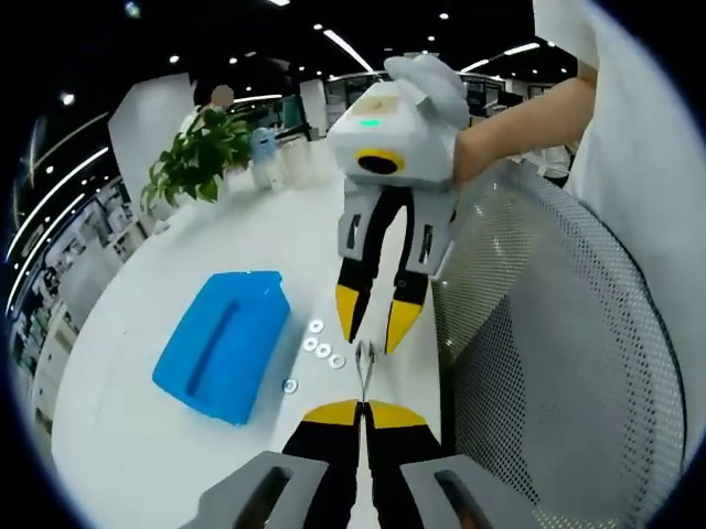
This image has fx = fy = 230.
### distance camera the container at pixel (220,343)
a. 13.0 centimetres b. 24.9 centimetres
b

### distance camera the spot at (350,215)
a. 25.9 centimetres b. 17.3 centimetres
b

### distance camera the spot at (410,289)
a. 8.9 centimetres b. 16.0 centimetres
b

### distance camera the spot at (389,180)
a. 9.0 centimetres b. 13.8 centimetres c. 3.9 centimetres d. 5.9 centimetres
b

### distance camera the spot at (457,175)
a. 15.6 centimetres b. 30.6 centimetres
a

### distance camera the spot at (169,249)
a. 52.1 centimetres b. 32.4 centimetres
a

